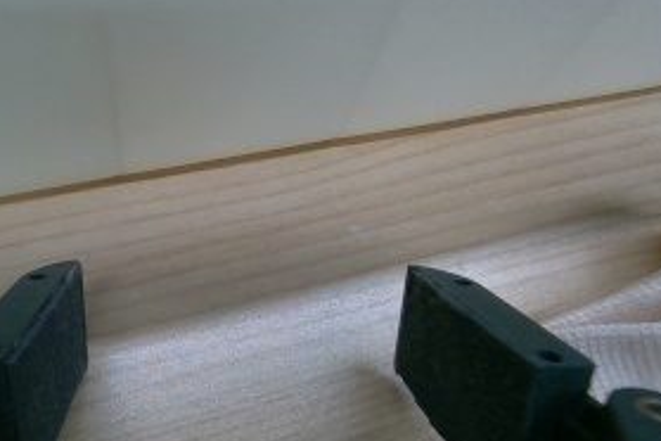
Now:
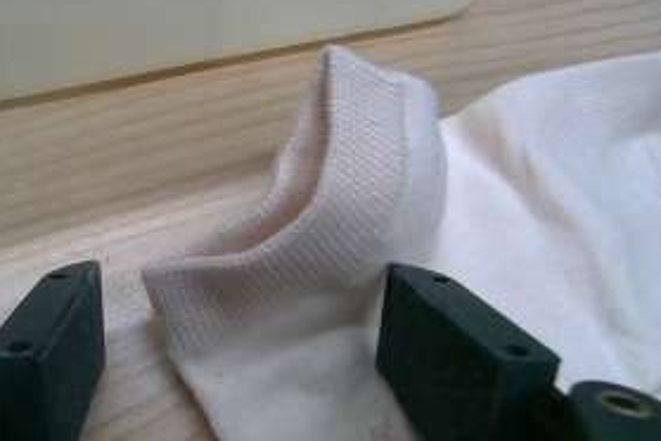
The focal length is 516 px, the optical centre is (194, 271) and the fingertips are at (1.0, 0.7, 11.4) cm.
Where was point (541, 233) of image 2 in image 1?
out of view
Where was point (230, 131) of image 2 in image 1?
[549, 185]
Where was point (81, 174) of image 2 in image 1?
[412, 221]
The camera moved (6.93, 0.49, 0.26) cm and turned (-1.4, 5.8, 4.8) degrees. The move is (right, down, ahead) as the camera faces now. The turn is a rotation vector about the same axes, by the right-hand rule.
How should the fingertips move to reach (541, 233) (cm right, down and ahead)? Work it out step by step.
Same point in image 1: out of view, so can't triangulate
Depth ≈ 13.0 cm
Right of the camera = (x - centre x) × depth / focal length = (541 - 194) × 13.0 / 516 = 8.7 cm
Down from the camera = (y - centre y) × depth / focal length = (233 - 271) × 13.0 / 516 = -1.0 cm
Offset = (right, down, depth) - fingertips = (8.7, -1.0, 13.0) - (1.0, 0.7, 11.4) = (7.7, -1.7, 1.6) cm
Between the fingers? no
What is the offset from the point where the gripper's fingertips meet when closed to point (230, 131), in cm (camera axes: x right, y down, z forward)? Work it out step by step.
Same point in image 1: (549, 185)
Lens distortion: small
Corrected for the turn = (549, 185) rotated by (1.4, -5.8, -4.8) degrees = (470, 152)
Parallax in x = 470 - 230 = 240 px
Pixels from centre = 470 - 194 = 276 px
Depth = (focal length × move right - pixels from centre × move ahead) / parallax = (516 × 6.93 - 276 × 0.26) / 240 = (3575.88 - 71.76) / 240 = 3504.12 / 240 = 14.6 cm
Right of the camera = (x - centre x) × depth / focal length = (230 - 194) × 14.6 / 516 = 1.0 cm
Down from the camera = (y - centre y) × depth / focal length = (131 - 271) × 14.6 / 516 = -4.0 cm
Offset = (right, down, depth) - fingertips = (1.0, -4.0, 14.6) - (1.0, 0.7, 11.4) = (0.0, -4.7, 3.2) cm
Between the fingers? no
